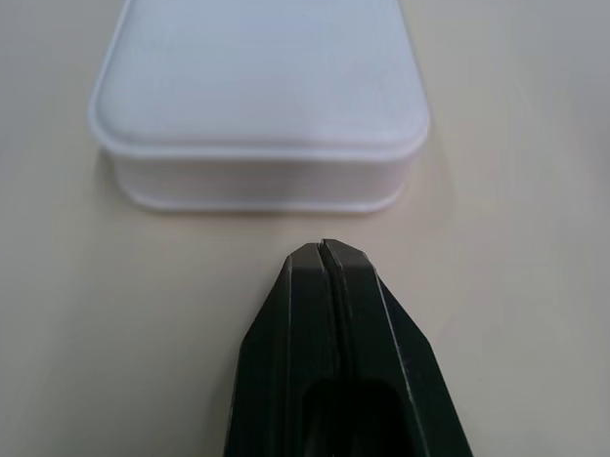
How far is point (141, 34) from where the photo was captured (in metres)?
0.098

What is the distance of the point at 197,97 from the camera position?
0.295 feet

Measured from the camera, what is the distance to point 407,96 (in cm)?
10.5

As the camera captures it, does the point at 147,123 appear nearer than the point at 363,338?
No

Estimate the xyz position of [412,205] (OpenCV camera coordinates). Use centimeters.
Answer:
(3.0, -0.6, 10.8)

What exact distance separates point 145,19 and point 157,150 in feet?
0.138

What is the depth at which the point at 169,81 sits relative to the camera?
91mm

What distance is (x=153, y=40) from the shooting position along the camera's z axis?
97mm

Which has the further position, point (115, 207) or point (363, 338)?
point (115, 207)

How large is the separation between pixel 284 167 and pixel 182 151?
0.024 metres

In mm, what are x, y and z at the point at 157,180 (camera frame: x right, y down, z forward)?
(-36, -12, 94)

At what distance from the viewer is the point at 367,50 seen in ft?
0.329

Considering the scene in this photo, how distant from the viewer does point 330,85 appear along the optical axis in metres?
0.095

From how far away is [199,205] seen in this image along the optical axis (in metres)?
0.097

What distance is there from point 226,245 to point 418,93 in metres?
0.068

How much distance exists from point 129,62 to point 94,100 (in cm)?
1.3

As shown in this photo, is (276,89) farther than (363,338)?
Yes

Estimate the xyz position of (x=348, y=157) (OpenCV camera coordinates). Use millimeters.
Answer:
(10, -17, 91)

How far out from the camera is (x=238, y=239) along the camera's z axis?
9.7cm

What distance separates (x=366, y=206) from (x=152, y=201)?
0.055 metres

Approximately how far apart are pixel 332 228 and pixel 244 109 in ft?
0.119
